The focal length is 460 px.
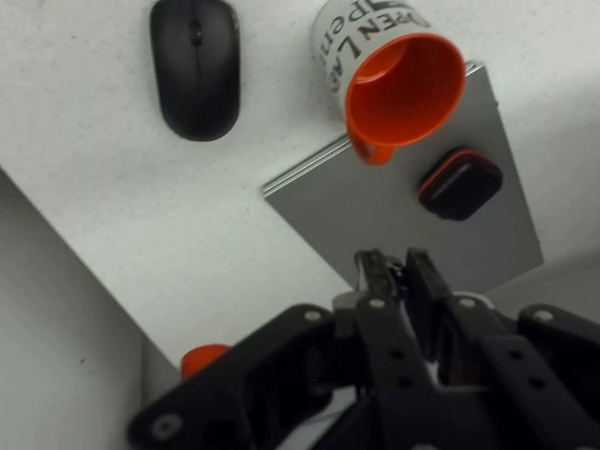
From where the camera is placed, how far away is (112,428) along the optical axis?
574 millimetres

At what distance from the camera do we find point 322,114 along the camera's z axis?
1.346ft

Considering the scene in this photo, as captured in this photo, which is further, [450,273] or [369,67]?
[450,273]

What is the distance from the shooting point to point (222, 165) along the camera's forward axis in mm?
426

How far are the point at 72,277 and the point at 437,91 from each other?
18.65 inches

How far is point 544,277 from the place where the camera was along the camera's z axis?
69.1 centimetres

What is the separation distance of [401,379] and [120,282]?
469 mm

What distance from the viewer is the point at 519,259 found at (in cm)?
61.5

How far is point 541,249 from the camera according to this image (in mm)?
631

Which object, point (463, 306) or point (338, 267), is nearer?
point (463, 306)

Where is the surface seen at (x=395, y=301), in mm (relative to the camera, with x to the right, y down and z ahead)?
(27, 22, 130)

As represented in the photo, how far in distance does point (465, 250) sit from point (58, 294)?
49.0cm

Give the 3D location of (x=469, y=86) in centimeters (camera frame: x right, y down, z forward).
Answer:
(15.1, -12.4, 40.7)

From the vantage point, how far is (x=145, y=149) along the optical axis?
1.307ft

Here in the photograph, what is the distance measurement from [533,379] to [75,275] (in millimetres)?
581

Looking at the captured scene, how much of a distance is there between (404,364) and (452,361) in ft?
0.13

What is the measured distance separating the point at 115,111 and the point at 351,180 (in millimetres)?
221

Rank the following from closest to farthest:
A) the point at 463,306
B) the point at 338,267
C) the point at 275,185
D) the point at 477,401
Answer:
the point at 477,401 < the point at 463,306 < the point at 275,185 < the point at 338,267

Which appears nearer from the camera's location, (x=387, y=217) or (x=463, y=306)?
(x=463, y=306)

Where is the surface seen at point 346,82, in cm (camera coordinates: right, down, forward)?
(3.0, -9.0, 29.1)

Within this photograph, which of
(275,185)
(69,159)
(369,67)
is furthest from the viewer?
(275,185)

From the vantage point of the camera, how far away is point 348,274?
563 millimetres

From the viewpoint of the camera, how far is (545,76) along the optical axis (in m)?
0.43
